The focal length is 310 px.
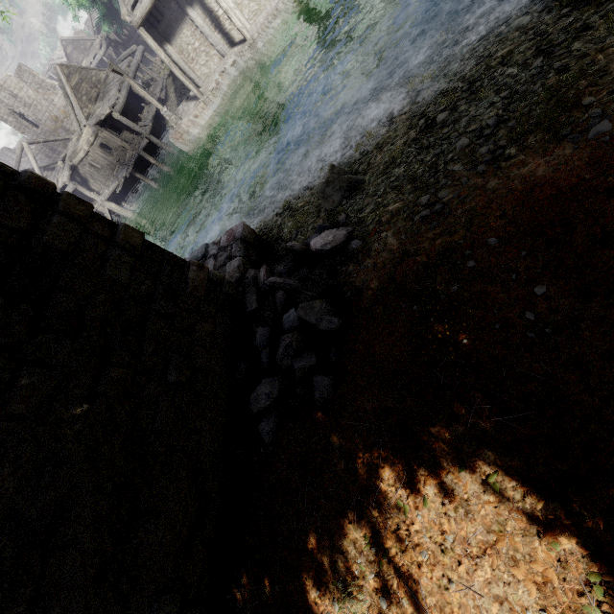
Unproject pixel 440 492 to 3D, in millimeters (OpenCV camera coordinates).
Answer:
(1377, 1910, 3158)

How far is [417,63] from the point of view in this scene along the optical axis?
8.64 m

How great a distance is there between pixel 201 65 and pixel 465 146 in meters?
23.5

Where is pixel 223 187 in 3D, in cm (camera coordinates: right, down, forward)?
(-444, -632, 1623)

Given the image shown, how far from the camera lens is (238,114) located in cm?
1923

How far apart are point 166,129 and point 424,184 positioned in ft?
101

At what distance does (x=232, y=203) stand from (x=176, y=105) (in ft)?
68.1

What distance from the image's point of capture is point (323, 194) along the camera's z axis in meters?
7.98

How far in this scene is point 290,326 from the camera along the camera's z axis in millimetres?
5223

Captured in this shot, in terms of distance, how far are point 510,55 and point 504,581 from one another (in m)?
8.22

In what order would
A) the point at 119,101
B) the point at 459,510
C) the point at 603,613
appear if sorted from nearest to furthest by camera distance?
the point at 603,613, the point at 459,510, the point at 119,101

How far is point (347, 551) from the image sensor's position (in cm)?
355

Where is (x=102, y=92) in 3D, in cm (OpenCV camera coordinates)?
(-1734, -1815, 2598)

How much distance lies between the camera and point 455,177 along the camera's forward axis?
5.10m

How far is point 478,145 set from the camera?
201 inches

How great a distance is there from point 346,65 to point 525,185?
11.6 metres

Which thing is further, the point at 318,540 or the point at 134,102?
the point at 134,102

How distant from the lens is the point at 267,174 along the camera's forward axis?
13078 mm

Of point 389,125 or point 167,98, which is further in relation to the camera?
point 167,98

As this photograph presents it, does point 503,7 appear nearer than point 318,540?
No

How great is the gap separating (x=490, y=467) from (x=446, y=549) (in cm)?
90

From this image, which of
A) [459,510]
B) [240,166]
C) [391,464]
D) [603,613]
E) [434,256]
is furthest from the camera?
[240,166]

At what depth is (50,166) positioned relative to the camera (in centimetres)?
3456
